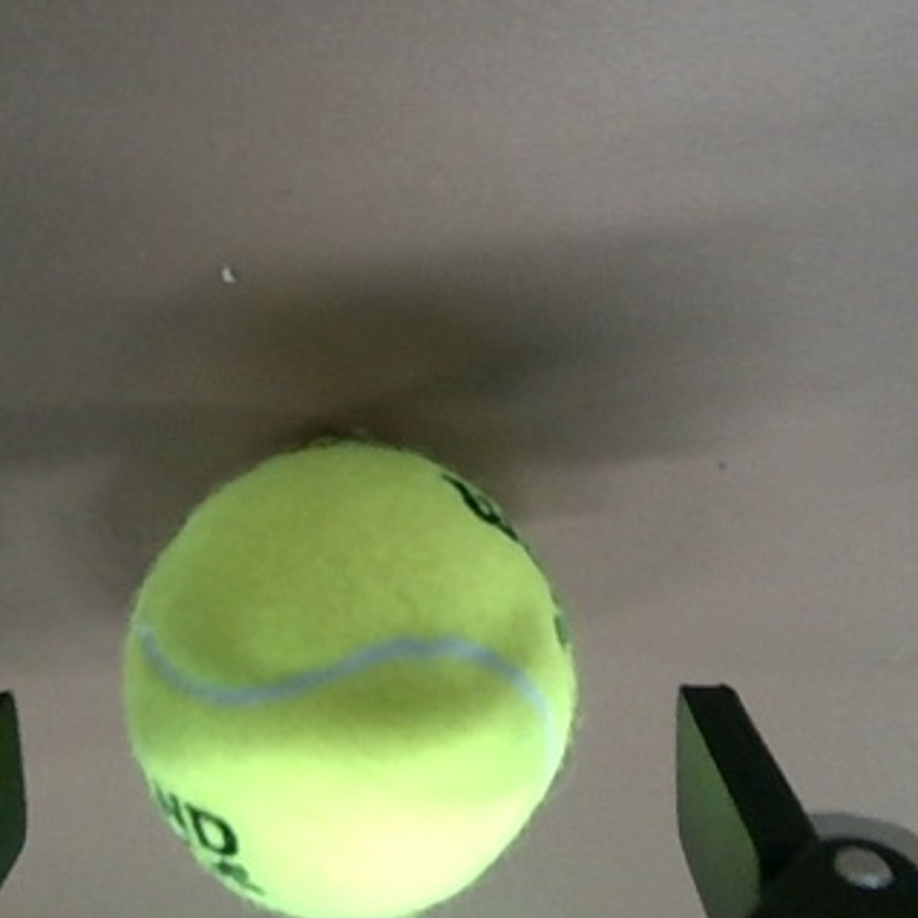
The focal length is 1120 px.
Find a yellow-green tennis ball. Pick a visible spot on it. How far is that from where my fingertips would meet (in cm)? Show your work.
Where the fingertips would meet: pixel (351, 709), depth ~ 16.4 cm
Yellow-green tennis ball: pixel (349, 686), depth ~ 14.0 cm
Ahead = object depth - fingertip depth = 14.0 - 16.4 = -2.4 cm
Right of the fingertips ~ 0.1 cm
Down from the fingertips ~ -1.2 cm
Distance = sqrt(ahead**2 + right**2 + down**2) = sqrt((-2.4)**2 + 0.1**2 + (-1.2)**2) = 2.7 cm
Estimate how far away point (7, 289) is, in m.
0.160
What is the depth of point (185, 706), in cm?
14.6
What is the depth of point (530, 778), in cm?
15.4
